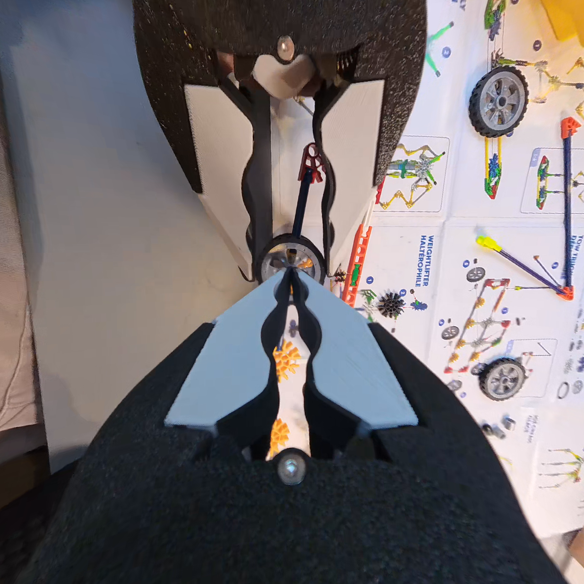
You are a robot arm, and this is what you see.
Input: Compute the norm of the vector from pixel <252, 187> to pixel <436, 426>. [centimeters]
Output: Roughly 18.8 cm
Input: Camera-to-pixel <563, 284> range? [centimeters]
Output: Roughly 24.6 cm
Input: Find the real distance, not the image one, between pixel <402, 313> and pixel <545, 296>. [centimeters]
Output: Roughly 14.2 cm
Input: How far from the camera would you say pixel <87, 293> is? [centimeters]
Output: Roughly 20.4 cm
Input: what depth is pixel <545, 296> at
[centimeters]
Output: Roughly 24.7 cm
